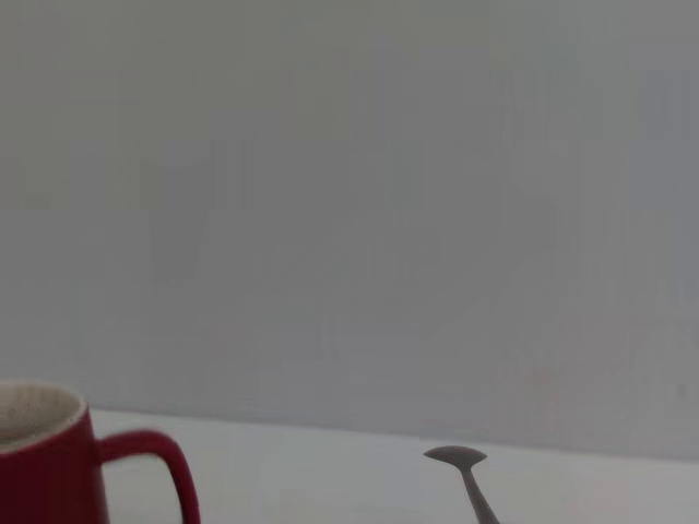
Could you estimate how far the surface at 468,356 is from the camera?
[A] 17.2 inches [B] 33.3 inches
A
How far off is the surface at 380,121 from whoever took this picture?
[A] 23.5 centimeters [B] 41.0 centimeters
B
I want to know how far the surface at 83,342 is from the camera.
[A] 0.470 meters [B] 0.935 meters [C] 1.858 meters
A
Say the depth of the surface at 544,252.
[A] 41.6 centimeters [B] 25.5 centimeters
A
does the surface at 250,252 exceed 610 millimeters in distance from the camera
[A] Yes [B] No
B
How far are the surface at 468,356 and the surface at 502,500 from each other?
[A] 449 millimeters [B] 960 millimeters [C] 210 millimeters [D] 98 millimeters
D
